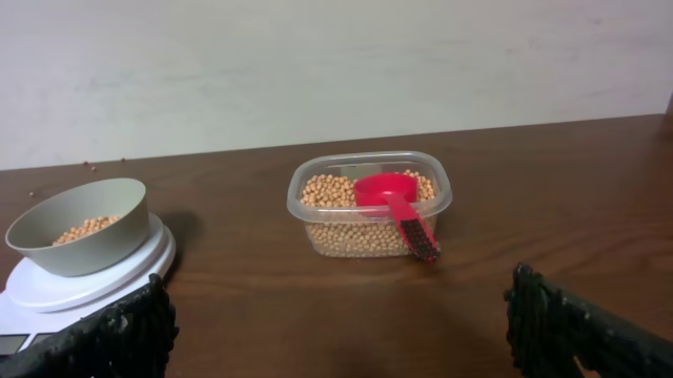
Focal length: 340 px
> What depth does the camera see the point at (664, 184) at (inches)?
approximately 15.9 inches
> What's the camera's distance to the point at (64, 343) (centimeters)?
approximately 6.5 centimeters
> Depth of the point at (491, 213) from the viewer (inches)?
approximately 15.4 inches
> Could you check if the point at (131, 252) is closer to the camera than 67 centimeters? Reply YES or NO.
YES
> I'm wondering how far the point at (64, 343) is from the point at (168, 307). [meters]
approximately 0.030 meters
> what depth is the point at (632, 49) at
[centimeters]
approximately 55.5 centimeters
